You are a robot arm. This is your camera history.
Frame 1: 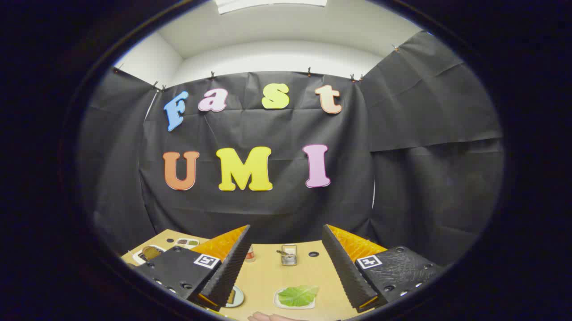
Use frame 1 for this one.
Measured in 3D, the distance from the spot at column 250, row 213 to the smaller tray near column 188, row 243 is 497 millimetres.
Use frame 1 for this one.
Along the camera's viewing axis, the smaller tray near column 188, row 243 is 545 millimetres out.
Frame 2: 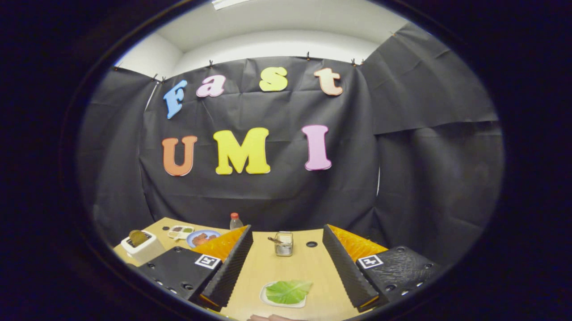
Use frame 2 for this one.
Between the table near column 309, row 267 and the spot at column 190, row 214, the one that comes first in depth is the table near column 309, row 267.
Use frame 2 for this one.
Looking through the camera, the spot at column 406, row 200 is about 554 millimetres away.
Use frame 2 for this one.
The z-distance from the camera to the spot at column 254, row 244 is 595 millimetres.
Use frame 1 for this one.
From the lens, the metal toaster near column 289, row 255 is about 532 millimetres away.
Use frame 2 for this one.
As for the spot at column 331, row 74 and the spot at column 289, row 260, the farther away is the spot at column 331, row 74.
